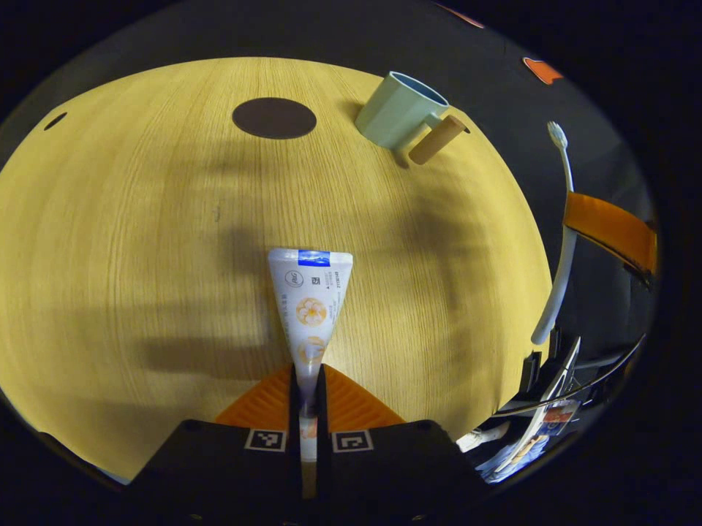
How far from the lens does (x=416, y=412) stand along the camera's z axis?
0.648 feet

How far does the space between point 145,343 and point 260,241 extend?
0.137 metres

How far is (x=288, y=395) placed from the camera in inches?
3.78

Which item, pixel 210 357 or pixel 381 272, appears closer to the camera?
pixel 210 357

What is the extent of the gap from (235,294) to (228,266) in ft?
0.086

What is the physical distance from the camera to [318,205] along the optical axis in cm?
21.2

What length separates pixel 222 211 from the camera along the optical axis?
17.2 centimetres

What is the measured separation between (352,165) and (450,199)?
0.511 feet

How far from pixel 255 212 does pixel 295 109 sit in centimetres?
19.9

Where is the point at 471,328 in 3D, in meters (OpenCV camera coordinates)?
(0.155, 0.090, 0.257)

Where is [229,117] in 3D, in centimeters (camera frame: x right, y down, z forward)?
(-13.5, -20.3, 20.2)

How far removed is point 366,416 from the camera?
0.273 feet

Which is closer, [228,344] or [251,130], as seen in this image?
[228,344]

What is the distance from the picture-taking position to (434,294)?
241 millimetres

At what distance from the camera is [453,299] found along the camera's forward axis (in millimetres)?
253

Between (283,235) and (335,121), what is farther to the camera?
(335,121)

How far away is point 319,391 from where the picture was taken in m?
0.103
